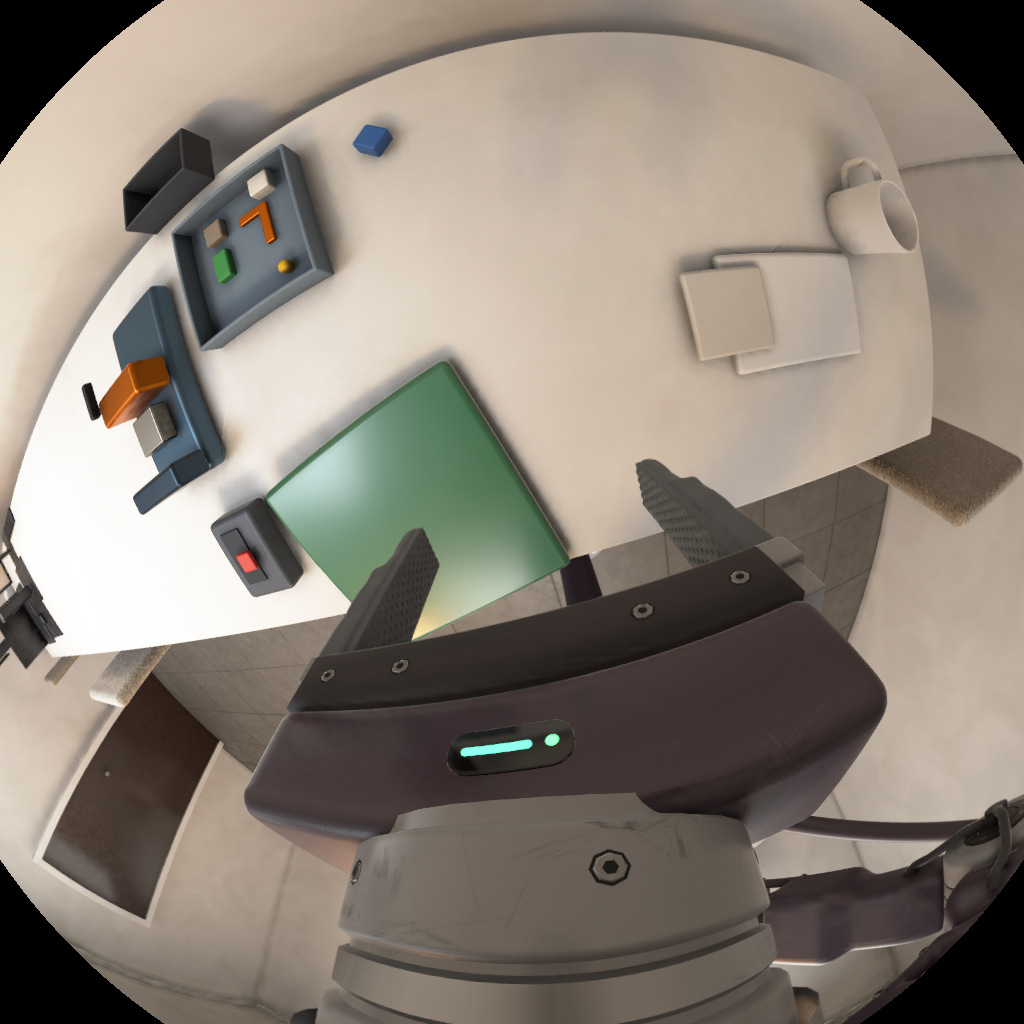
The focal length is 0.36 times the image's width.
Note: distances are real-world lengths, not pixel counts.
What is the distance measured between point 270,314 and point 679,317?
1.398ft

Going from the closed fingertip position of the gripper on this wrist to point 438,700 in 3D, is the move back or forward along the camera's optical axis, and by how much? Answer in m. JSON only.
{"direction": "back", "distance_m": 0.125}

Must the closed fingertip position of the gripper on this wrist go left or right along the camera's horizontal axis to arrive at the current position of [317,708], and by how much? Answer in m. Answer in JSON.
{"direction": "left", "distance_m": 0.052}

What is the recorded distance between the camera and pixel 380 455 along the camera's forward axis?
1.147 feet

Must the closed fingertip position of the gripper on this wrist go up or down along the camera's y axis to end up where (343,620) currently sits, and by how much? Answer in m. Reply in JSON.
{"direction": "down", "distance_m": 0.036}

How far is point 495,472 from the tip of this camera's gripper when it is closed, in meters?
0.19

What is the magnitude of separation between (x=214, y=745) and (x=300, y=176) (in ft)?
13.51

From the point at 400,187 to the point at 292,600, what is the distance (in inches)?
21.03

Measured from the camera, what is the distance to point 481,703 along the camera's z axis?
0.06 meters

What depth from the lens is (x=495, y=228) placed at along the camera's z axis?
277 millimetres

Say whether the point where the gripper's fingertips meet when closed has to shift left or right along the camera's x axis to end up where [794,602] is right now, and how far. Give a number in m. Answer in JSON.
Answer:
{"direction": "right", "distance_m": 0.038}

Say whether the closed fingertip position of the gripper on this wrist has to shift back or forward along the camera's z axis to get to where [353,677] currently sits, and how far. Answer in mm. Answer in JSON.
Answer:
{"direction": "back", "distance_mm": 113}

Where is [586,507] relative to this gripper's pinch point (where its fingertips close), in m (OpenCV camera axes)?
(0.071, -0.007, 0.218)

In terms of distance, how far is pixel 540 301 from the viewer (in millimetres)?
310

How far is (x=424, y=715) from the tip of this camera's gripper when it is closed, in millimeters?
136

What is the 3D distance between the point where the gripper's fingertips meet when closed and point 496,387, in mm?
204

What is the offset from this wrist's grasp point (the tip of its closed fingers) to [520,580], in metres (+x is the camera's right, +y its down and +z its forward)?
(-0.001, 0.075, 0.233)

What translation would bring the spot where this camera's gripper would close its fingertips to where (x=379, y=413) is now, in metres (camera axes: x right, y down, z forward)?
(-0.137, -0.096, 0.147)

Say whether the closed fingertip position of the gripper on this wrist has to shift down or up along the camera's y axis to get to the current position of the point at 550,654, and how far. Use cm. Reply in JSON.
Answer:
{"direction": "down", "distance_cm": 2.3}

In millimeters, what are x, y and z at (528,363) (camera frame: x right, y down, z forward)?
(16, -142, 337)
